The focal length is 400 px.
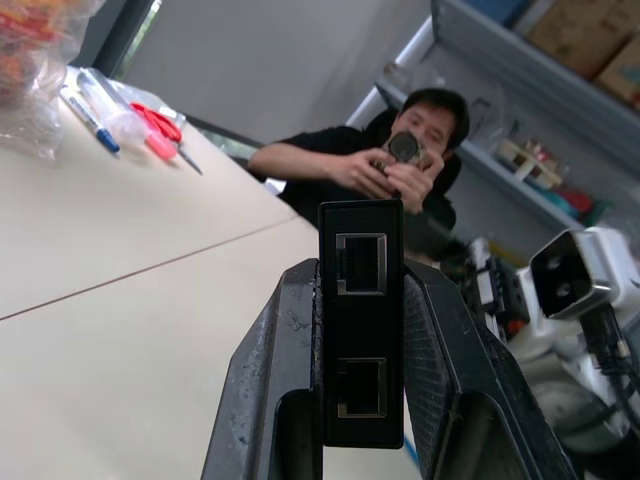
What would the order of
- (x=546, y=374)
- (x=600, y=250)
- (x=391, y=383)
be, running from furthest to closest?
(x=546, y=374) > (x=600, y=250) > (x=391, y=383)

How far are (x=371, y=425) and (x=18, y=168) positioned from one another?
36.4 cm

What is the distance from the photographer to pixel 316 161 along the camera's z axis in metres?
0.89

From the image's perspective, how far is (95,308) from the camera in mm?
259

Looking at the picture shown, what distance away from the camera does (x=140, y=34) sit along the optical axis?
927 mm

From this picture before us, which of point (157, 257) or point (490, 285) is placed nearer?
point (490, 285)

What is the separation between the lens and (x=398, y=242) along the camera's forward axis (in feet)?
0.29

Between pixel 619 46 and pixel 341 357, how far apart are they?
1688 mm

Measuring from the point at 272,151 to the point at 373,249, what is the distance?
35.90 inches

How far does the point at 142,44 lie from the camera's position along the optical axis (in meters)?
0.93

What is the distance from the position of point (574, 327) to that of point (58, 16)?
474mm

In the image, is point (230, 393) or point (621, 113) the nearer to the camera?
point (230, 393)

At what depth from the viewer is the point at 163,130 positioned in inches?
24.99

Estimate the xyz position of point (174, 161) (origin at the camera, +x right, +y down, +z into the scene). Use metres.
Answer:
(-0.212, -0.118, 0.573)

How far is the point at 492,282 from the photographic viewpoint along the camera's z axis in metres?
0.24

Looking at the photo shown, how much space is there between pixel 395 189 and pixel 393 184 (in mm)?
11

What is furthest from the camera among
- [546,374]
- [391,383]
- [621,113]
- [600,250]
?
[621,113]

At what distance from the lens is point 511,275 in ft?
0.79

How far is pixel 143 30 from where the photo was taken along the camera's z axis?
92.2 cm

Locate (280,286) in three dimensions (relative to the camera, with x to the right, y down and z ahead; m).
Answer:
(-0.008, 0.009, 0.081)

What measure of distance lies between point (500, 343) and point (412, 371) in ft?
0.06

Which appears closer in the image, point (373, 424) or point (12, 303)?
point (373, 424)

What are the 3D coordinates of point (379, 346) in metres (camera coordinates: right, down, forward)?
(0.013, 0.023, 0.088)
